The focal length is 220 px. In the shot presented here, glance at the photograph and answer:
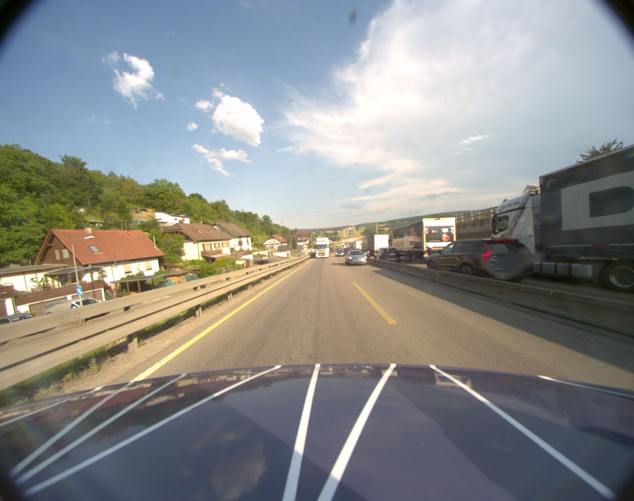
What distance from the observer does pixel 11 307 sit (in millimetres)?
19648

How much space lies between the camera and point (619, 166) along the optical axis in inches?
246

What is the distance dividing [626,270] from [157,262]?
149ft

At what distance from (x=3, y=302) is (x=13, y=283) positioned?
6.66m

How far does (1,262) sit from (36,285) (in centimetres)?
543

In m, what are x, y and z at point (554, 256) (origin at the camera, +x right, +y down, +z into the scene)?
(8.55, 0.12, 8.05)

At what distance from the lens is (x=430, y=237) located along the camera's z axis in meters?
18.0

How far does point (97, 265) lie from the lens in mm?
28178

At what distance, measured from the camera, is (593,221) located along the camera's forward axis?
272 inches

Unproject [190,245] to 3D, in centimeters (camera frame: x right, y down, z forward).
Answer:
(-2482, -151, 4338)

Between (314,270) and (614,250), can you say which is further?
(314,270)

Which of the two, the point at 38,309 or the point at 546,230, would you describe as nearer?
the point at 546,230

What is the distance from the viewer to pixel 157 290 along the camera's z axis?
30.7 metres

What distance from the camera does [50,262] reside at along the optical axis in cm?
2855

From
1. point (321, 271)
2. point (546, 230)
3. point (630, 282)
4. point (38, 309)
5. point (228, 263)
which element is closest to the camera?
point (630, 282)

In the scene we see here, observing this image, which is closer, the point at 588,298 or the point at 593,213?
the point at 588,298

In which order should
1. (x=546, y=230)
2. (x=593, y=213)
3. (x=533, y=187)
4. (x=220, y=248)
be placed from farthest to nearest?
(x=220, y=248) > (x=533, y=187) > (x=546, y=230) > (x=593, y=213)

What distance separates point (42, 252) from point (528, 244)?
152 feet

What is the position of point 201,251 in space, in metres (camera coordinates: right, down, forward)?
(-23.11, -0.33, 44.15)

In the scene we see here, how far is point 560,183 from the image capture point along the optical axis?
7.79m

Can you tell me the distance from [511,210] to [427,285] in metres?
5.15

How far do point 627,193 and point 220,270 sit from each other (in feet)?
138

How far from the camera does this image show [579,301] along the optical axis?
19.9 ft
